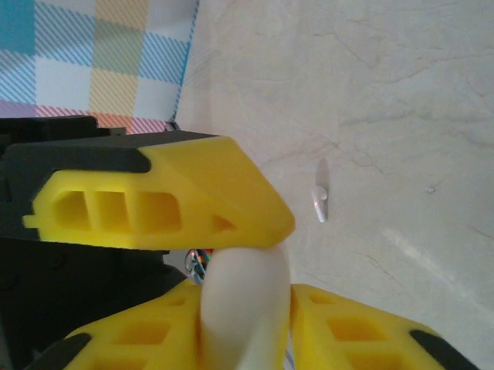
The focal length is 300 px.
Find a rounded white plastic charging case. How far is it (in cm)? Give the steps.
Location: (243, 293)
Endpoints: (200, 306), (289, 306)
Apparent span = 289 - 200 = 89 px
Real span ≈ 2.3 cm
Distance = focal length * real span / apparent span = 300 * 2.3 / 89 = 7.8 cm
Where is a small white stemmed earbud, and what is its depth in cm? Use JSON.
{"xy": [320, 202], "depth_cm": 28.1}
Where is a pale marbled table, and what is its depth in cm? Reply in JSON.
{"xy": [401, 92], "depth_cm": 21.6}
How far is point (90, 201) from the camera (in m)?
0.071
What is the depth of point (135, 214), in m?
0.071
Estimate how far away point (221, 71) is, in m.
0.458
